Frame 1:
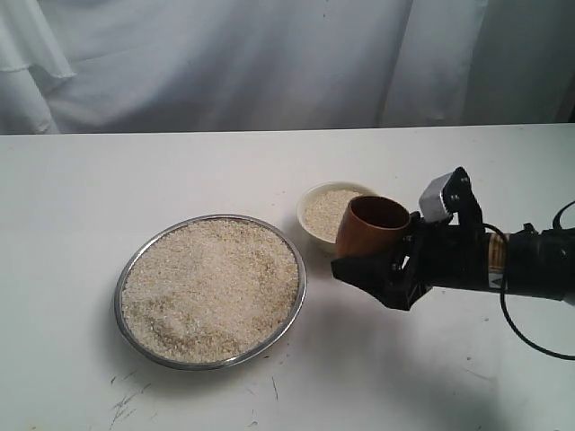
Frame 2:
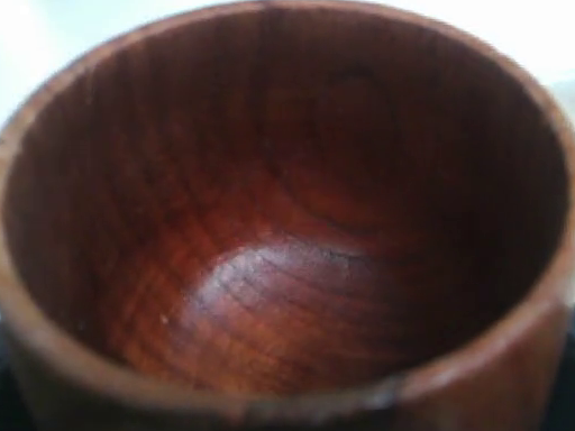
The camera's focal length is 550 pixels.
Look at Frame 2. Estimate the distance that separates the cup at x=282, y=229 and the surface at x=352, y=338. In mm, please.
25 millimeters
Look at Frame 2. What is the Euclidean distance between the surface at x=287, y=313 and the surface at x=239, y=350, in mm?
11 millimeters
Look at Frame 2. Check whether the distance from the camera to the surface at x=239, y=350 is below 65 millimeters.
no
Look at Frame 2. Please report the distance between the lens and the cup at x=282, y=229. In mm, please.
113 millimeters
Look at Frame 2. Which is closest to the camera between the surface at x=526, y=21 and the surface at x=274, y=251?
the surface at x=274, y=251
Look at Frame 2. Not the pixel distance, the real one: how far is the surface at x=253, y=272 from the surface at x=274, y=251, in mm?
6 millimeters
